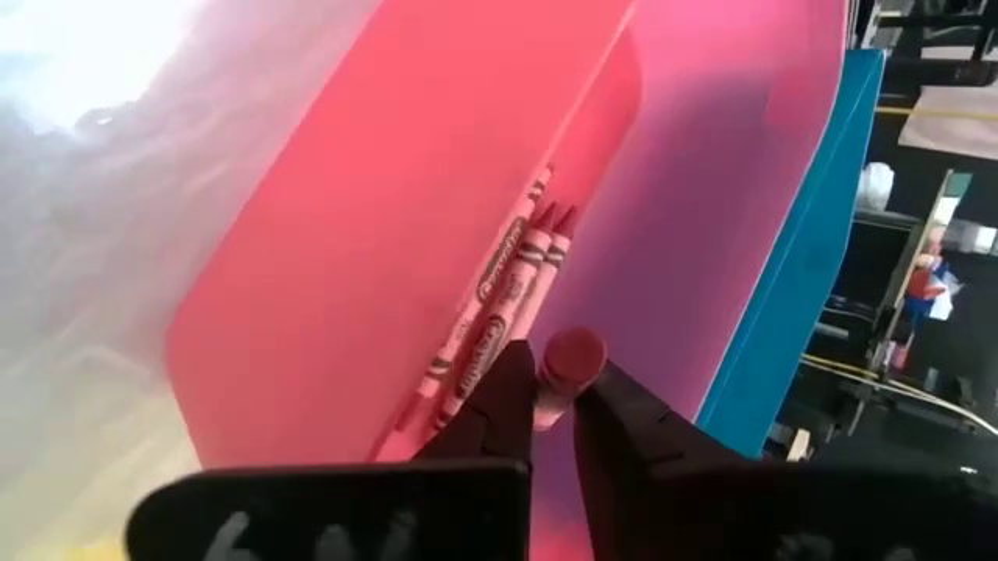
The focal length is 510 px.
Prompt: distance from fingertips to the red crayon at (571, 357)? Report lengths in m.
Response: Around 0.016m.

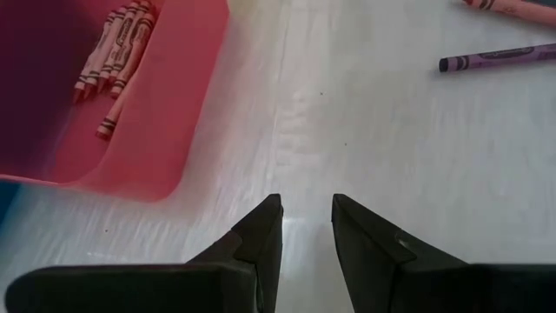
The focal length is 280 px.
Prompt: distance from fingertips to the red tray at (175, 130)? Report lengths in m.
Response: Around 0.099m.

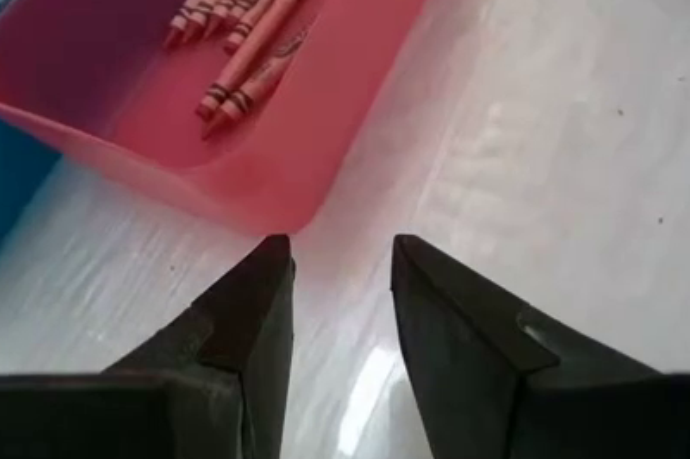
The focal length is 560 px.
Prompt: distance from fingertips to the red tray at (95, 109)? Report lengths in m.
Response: Around 0.172m.

